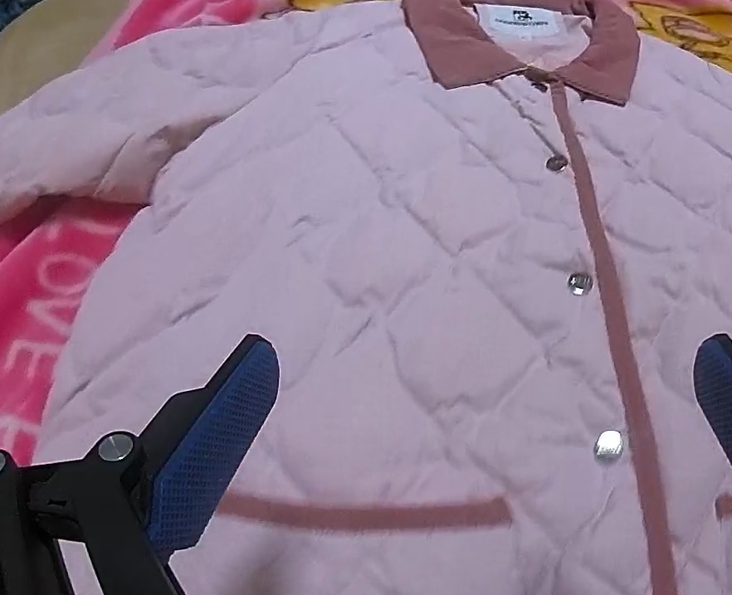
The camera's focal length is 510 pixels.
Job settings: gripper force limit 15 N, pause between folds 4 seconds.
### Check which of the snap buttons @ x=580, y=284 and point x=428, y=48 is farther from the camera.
Point x=428, y=48 is the farther one.

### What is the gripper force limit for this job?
The gripper force limit is 15 N.

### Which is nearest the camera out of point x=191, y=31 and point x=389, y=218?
Point x=389, y=218 is closest.

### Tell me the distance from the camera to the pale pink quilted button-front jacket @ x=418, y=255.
28.9 cm or so.

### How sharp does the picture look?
The picture is somewhat soft, with fine details a little smeared.

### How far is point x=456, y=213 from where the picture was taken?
Its depth is about 30.3 cm.

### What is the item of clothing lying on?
A bright pink patterned blanket

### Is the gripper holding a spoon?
No, the gripper isn't holding a spoon.

